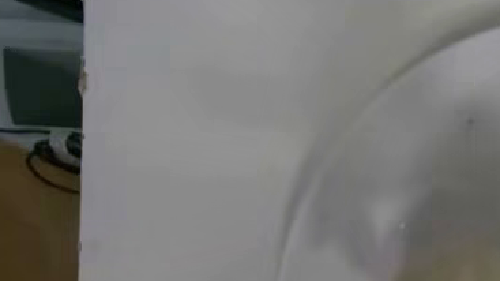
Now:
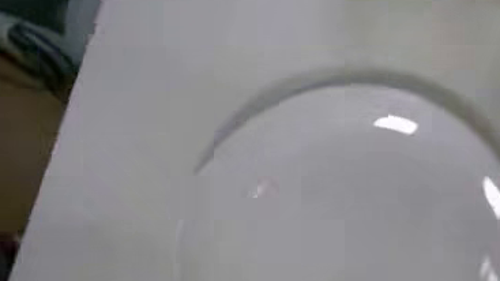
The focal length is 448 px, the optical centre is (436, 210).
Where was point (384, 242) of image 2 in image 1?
out of view
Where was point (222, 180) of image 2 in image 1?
[325, 242]
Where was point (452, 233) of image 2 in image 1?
out of view
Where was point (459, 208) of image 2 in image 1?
out of view
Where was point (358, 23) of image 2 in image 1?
out of view
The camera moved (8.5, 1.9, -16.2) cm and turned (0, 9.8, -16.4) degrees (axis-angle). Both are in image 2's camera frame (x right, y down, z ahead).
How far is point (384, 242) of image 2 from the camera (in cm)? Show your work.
In image 1: out of view, so can't triangulate
Depth ≈ 42.7 cm
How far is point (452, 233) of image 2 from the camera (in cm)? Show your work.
In image 1: out of view, so can't triangulate
Depth ≈ 43.8 cm
